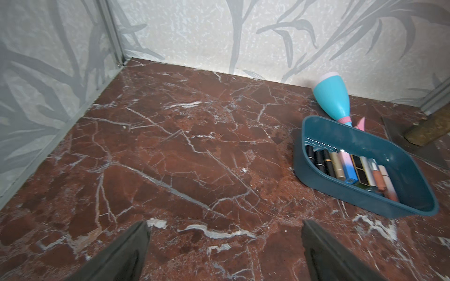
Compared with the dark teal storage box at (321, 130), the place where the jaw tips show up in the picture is lower.
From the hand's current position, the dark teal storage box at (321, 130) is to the right.
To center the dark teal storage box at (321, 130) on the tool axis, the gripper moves 0.244 m to the right and 0.071 m down.
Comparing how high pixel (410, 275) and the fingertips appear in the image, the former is lower.
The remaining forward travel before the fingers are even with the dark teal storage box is 0.300 m.
